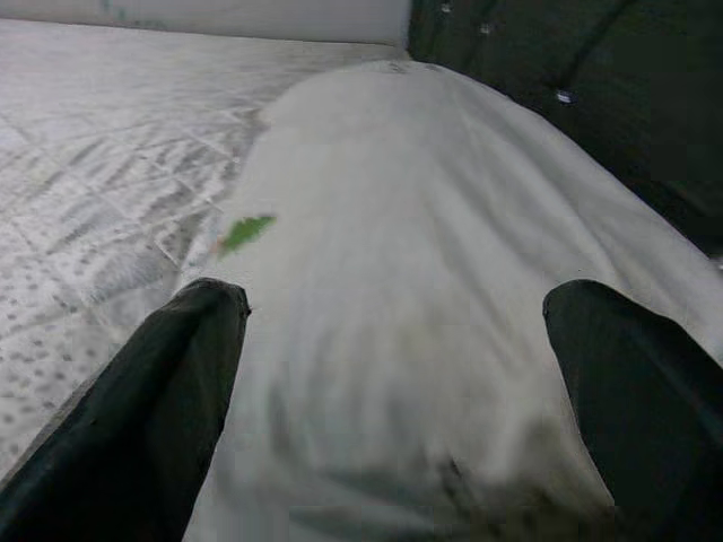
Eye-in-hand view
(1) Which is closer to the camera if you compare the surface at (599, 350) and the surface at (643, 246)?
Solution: surface at (599, 350)
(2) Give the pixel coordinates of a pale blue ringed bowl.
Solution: not visible
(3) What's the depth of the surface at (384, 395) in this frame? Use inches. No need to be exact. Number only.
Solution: 9
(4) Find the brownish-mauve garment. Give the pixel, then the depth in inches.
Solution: can't see any brownish-mauve garment
